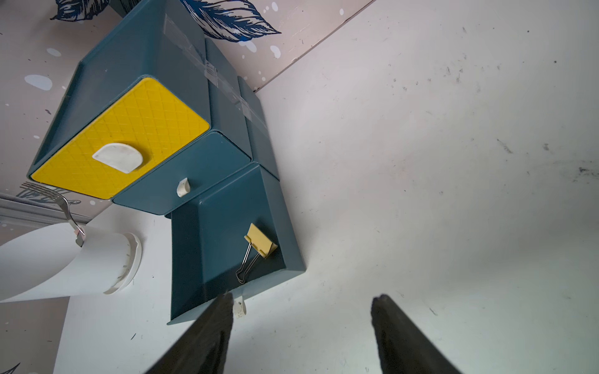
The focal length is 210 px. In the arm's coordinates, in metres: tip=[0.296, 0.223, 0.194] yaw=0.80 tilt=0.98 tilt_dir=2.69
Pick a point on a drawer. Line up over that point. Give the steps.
Drawer: at (206, 161)
Where the gripper would land: (369, 297)
Gap right in the image ≈ -0.165 m
Gap up in the image ≈ 0.146 m
Image right, in the arm's axes = (cos(yaw), sin(yaw)) = (cos(0.80), sin(0.80)) = (0.697, 0.717)
Image up, in the arm's axes = (-sin(yaw), cos(yaw)) = (-0.717, 0.697)
Move = gap right × image right + gap up × image up = -0.165 × (0.697, 0.717) + 0.146 × (-0.717, 0.697) = (-0.220, -0.017) m
New position = tip + move = (0.296, 0.223) + (-0.220, -0.017) = (0.076, 0.206) m
Distance to move = √((-0.220)² + (-0.017)²) = 0.221 m
Lined up before the move (within 0.02 m)? 0.221 ≥ 0.02, so no
